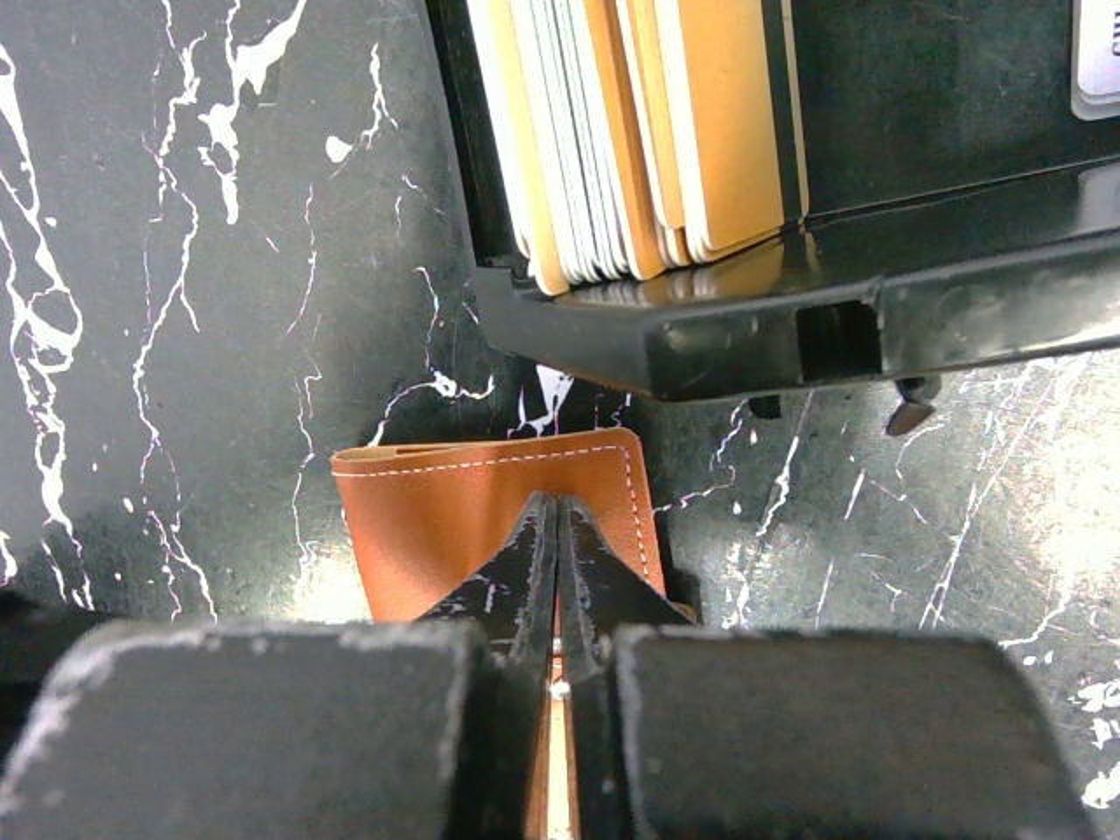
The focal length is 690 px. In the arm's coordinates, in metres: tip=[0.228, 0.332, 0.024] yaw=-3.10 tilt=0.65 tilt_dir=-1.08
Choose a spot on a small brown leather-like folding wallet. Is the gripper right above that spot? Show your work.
Small brown leather-like folding wallet: at (433, 508)
Going straight down, the gripper lands at: (579, 491)
Offset right in the image: about -0.031 m
Offset up in the image: about -0.002 m
Image right, in the arm's axes = (cos(yaw), sin(yaw)) = (cos(-3.10), sin(-3.10)) = (-0.999, -0.042)
Image up, in the arm's axes = (-sin(yaw), cos(yaw)) = (0.042, -0.999)
Move = offset right * image right + offset up * image up = -0.031 * (-0.999, -0.042) + (-0.002) * (0.042, -0.999) = (0.031, 0.003) m
Goal = tip + move = (0.228, 0.332) + (0.031, 0.003) = (0.259, 0.335) m
Distance to move = sqrt(0.031^2 + 0.003^2) = 0.031 m
Lined up (within 0.02 m)? 0.031 >= 0.02, so no
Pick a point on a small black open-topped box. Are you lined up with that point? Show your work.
Small black open-topped box: at (963, 270)
Going straight down, the gripper lands at: (579, 491)
Offset right in the image: about 0.058 m
Offset up in the image: about 0.058 m
Image right, in the arm's axes = (cos(yaw), sin(yaw)) = (cos(-3.10), sin(-3.10)) = (-0.999, -0.042)
Image up, in the arm's axes = (-sin(yaw), cos(yaw)) = (0.042, -0.999)
Move = offset right * image right + offset up * image up = 0.058 * (-0.999, -0.042) + 0.058 * (0.042, -0.999) = (-0.056, -0.060) m
Goal = tip + move = (0.228, 0.332) + (-0.056, -0.060) = (0.172, 0.272) m
Distance to move = sqrt((-0.056)^2 + (-0.060)^2) = 0.082 m
Lined up (within 0.02 m)? 0.082 >= 0.02, so no
